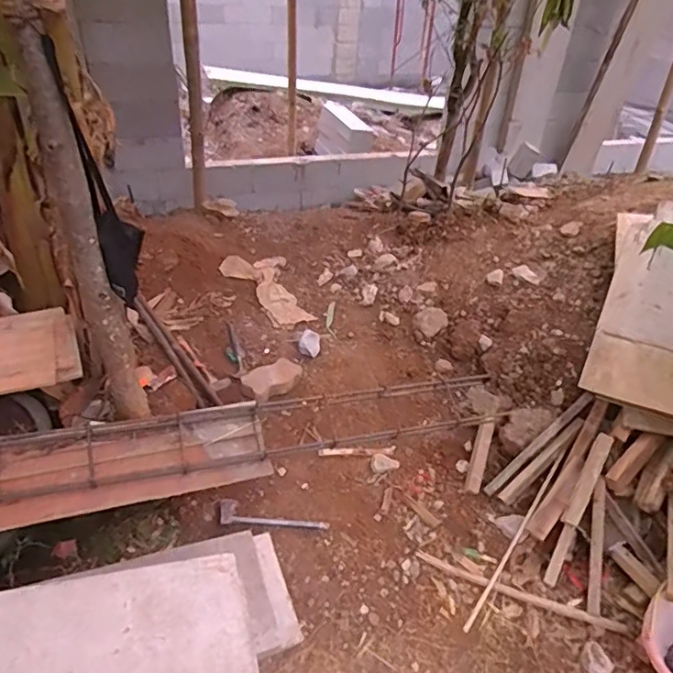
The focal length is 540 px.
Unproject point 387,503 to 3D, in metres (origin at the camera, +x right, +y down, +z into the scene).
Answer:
(0.169, 0.554, 1.799)

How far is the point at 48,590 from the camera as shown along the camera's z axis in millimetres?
1167

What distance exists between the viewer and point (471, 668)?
1.440 meters

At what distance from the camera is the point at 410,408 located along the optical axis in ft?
6.735

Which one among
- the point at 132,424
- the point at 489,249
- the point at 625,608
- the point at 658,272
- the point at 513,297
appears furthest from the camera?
the point at 489,249

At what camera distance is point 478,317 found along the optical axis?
2223 millimetres

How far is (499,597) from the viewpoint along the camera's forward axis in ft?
5.216

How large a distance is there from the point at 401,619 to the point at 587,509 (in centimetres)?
64.8

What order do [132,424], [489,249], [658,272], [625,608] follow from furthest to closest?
[489,249]
[658,272]
[625,608]
[132,424]

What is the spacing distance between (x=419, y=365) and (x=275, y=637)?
1.126m

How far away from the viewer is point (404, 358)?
2180mm

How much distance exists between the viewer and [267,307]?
2324mm

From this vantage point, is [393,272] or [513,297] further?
[393,272]

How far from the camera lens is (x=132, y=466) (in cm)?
135.7

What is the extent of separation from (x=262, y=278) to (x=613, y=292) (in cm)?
143.7

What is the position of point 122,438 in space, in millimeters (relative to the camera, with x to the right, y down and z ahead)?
(-554, 264, 1405)

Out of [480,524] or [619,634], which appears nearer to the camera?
[619,634]

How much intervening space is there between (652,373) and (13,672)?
73.50 inches

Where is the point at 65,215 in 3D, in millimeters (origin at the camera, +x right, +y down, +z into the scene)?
(-645, -289, 1292)

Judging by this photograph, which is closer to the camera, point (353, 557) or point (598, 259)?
point (353, 557)

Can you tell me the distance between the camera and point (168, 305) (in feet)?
7.153

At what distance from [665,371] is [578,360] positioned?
10.79 inches

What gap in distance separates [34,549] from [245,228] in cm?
181.3
